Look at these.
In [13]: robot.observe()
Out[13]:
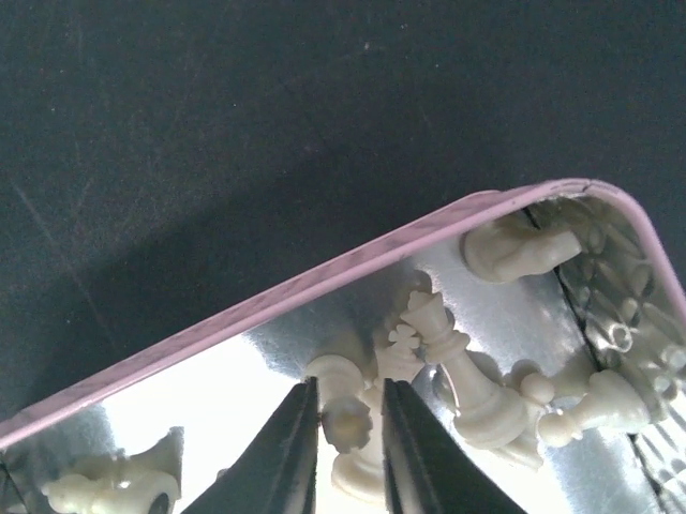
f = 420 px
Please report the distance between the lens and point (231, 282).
12.2 cm

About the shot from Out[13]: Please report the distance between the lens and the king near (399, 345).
10.9 cm

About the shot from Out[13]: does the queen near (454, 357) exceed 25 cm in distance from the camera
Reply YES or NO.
NO

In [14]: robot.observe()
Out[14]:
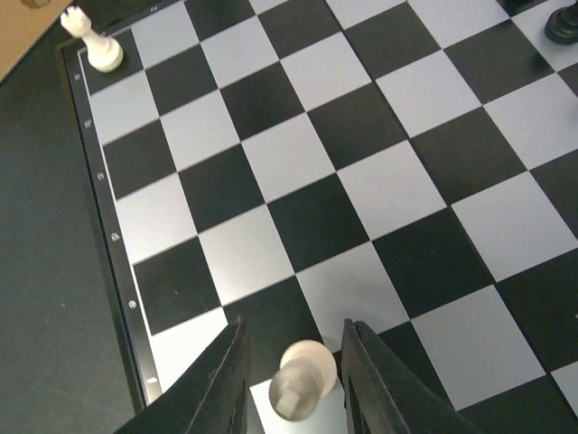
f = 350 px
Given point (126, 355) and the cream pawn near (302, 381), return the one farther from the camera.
point (126, 355)

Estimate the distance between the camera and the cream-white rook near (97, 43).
17.2 cm

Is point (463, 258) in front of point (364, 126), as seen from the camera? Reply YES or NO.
YES

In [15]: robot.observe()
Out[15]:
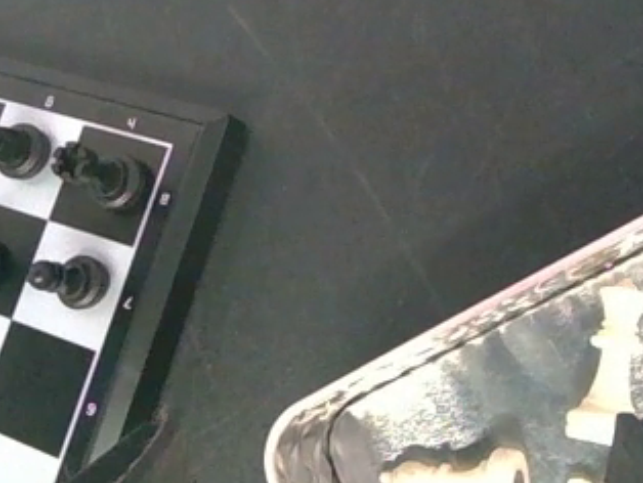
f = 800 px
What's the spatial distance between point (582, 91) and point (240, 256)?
11.2 cm

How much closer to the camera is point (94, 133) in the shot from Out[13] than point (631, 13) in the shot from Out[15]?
10.2 cm

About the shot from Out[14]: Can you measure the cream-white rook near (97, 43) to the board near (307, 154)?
11.9 cm

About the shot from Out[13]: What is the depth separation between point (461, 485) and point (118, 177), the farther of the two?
6.7 cm

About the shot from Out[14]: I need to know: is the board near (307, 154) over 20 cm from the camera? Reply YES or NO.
NO

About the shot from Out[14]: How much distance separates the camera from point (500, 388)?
11.5 cm

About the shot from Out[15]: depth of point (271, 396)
23.6 cm

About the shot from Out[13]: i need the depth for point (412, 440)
6.4 cm

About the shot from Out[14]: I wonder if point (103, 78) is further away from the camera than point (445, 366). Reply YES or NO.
YES

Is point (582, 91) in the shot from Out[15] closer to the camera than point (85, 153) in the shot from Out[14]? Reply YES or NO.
NO

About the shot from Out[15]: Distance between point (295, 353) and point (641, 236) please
10.3 cm

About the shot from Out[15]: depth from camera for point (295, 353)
23.6 cm

